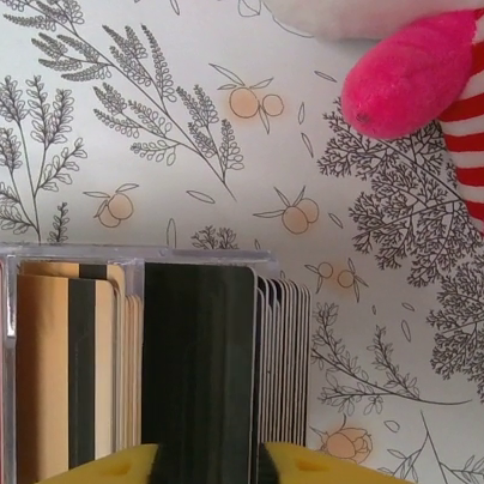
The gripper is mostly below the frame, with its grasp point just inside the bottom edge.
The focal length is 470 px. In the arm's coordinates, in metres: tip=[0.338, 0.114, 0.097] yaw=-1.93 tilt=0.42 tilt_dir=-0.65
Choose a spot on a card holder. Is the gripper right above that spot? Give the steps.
Card holder: at (44, 360)
Where the gripper would land: (205, 444)
Gap right in the image ≈ -0.041 m
Gap up in the image ≈ 0.016 m
Image right, in the arm's axes = (cos(yaw), sin(yaw)) = (cos(-1.93), sin(-1.93)) = (-0.352, -0.936)
Image up, in the arm's axes = (-sin(yaw), cos(yaw)) = (0.936, -0.352)
Move = gap right * image right + gap up * image up = -0.041 * (-0.352, -0.936) + 0.016 * (0.936, -0.352) = (0.029, 0.033) m
Target = tip + move = (0.338, 0.114) + (0.029, 0.033) = (0.367, 0.147) m
Length of the move = sqrt(0.029^2 + 0.033^2) = 0.044 m
Lined up (within 0.02 m)? 0.044 >= 0.02, so no
